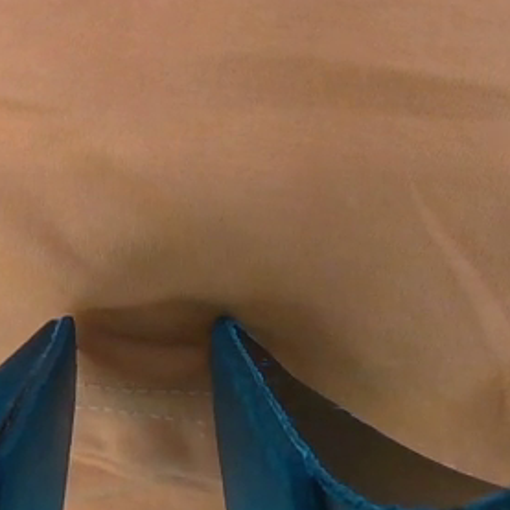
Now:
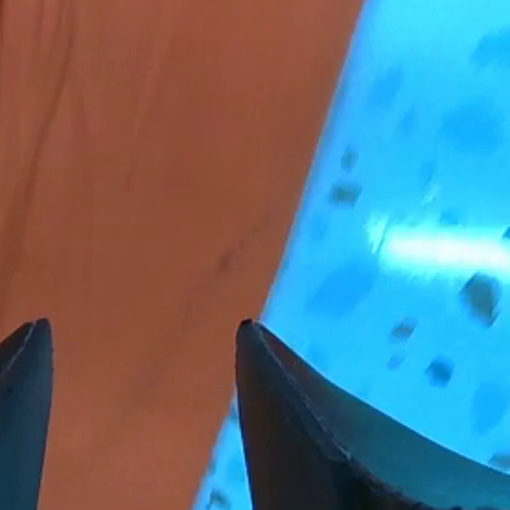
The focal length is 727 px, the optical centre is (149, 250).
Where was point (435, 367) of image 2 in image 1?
out of view
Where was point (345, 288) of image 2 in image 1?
hidden
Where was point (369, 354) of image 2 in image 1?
out of view
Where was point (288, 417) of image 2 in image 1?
on the gripper
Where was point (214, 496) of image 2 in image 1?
out of view
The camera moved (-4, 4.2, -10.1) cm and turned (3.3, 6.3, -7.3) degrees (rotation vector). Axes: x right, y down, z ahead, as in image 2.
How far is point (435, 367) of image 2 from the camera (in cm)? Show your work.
In image 1: out of view, so can't triangulate
Depth ≈ 25.7 cm
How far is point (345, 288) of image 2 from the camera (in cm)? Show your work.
In image 1: hidden, so can't triangulate
Depth ≈ 25.6 cm
